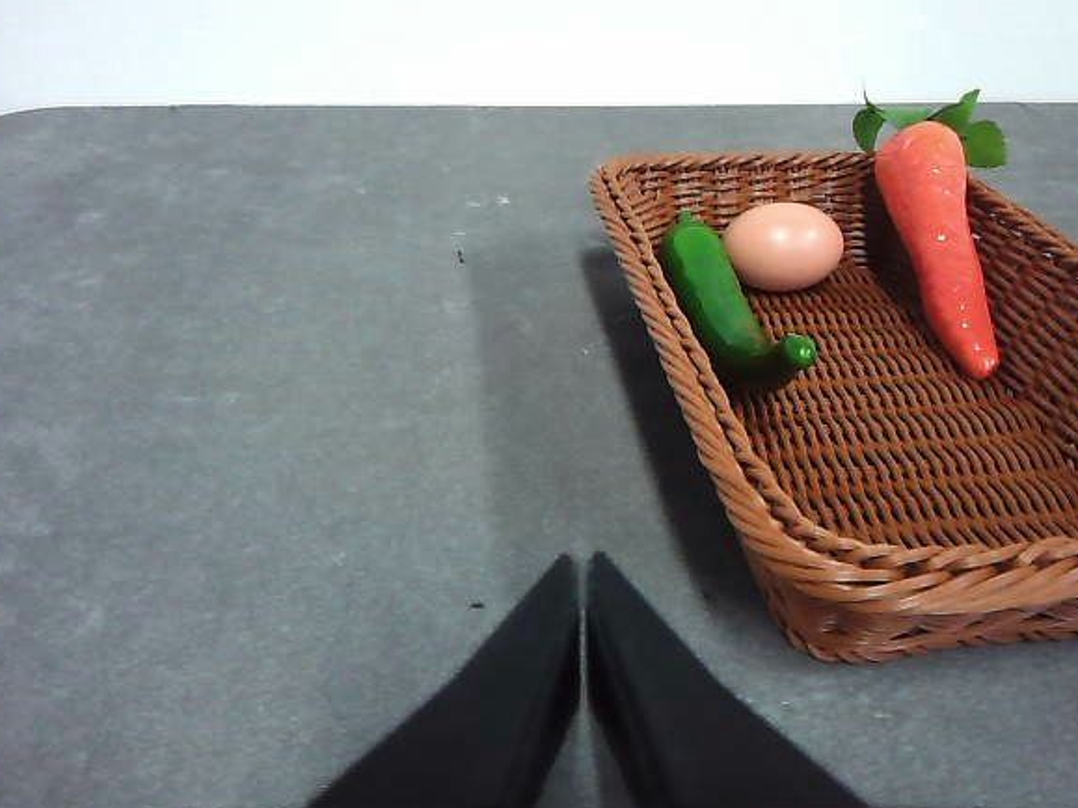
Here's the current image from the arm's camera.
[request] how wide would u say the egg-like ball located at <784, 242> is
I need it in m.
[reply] around 0.059 m
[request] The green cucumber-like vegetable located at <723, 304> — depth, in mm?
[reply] around 361 mm
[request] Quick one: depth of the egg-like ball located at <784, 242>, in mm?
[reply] around 411 mm
